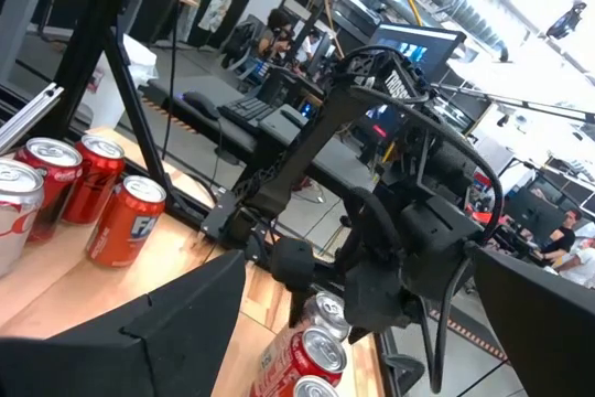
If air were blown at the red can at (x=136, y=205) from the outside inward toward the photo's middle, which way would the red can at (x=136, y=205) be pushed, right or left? Right
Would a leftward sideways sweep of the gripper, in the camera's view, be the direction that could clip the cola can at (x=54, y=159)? Yes
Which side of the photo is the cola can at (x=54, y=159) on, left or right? Left
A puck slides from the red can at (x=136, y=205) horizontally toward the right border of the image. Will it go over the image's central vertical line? Yes
